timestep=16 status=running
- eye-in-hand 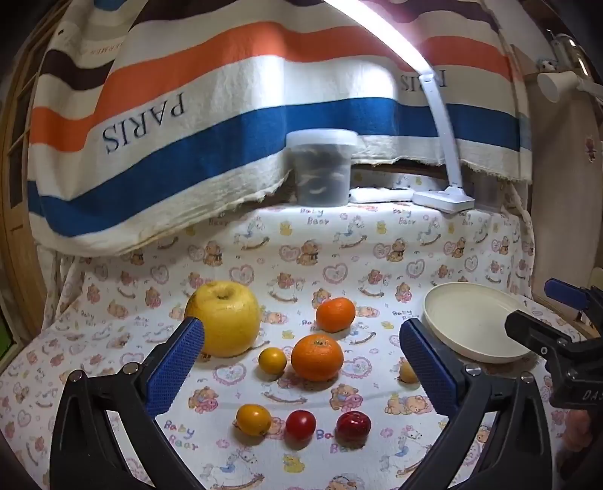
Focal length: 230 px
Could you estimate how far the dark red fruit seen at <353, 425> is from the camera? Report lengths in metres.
0.135 meters.
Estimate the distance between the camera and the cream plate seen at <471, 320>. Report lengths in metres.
0.257 meters.
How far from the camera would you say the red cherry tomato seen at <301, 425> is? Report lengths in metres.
0.137 meters.
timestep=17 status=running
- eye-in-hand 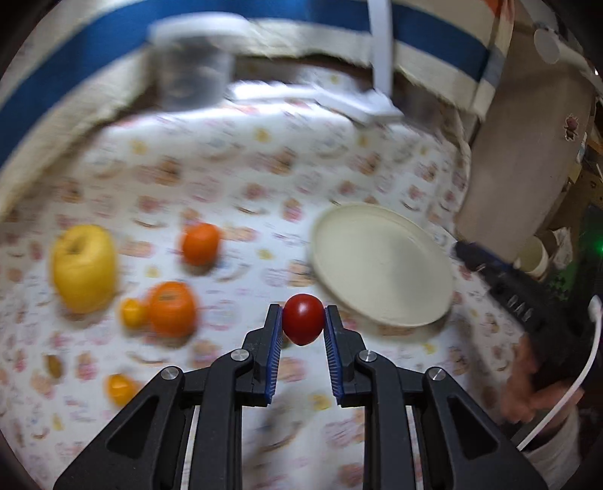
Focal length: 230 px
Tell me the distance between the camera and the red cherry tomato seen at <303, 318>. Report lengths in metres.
0.111 meters.
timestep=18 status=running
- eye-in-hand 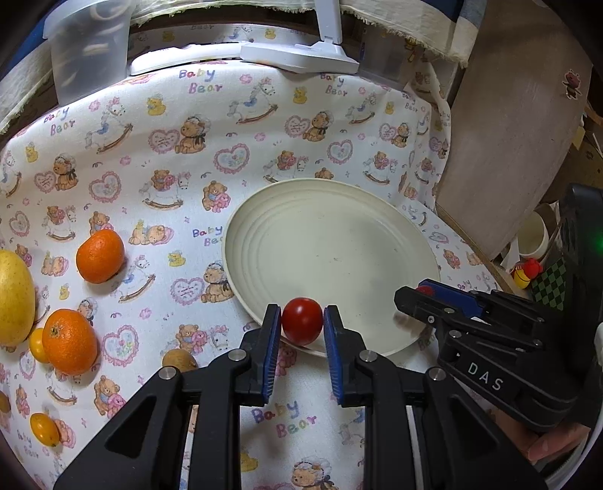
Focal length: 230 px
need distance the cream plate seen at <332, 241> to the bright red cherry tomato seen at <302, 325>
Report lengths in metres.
0.126 meters.
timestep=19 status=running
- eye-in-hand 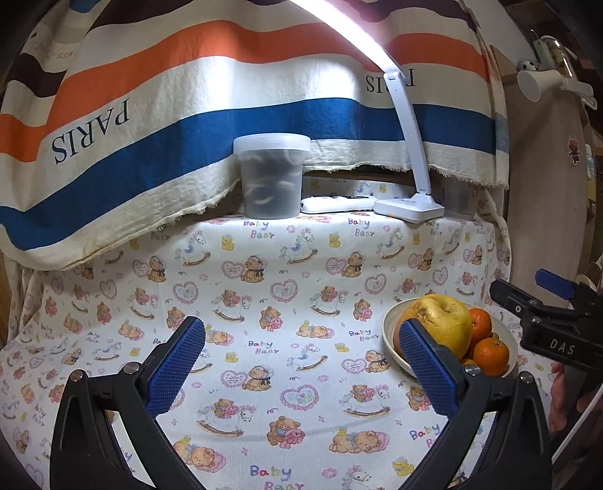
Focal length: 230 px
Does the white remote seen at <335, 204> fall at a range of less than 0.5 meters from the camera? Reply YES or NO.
YES.
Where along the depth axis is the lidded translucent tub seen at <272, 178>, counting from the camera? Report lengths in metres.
0.274 meters.
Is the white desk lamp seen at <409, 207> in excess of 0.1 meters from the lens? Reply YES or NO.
YES.
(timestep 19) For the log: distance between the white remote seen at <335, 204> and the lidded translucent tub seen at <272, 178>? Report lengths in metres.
0.108 meters.
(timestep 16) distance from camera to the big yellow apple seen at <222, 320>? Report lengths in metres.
0.211 meters.
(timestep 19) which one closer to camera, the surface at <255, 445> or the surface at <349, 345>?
The surface at <255, 445>.
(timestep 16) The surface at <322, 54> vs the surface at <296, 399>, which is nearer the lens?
The surface at <296, 399>.
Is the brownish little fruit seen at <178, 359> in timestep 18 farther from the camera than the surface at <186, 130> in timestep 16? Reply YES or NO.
NO.
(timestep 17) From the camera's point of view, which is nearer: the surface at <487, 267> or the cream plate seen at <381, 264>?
The surface at <487, 267>.
